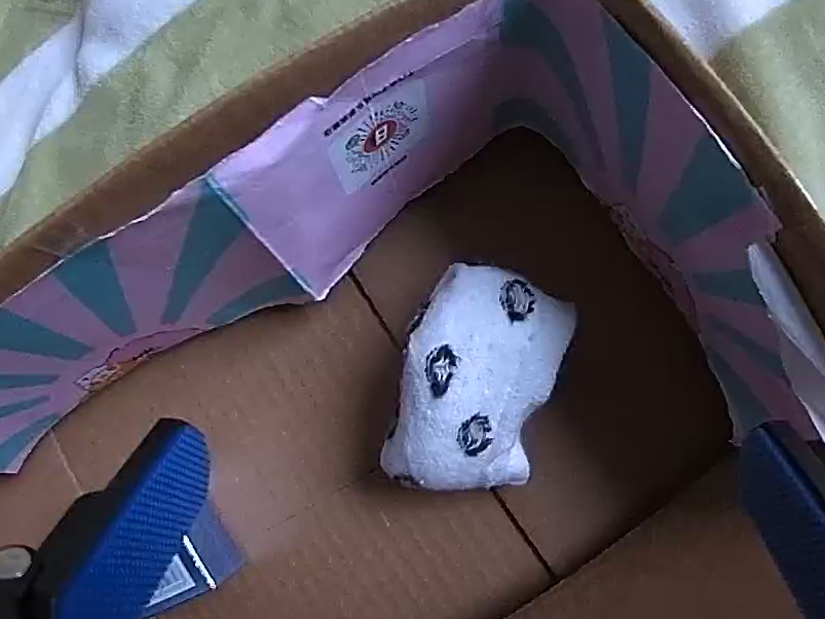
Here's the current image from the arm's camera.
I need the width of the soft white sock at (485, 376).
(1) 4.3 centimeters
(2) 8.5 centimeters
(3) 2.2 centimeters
1
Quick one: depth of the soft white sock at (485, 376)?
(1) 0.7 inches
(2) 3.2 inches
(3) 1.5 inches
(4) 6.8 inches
4
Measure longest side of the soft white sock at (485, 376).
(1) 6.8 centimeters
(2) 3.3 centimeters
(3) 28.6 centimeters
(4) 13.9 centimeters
1
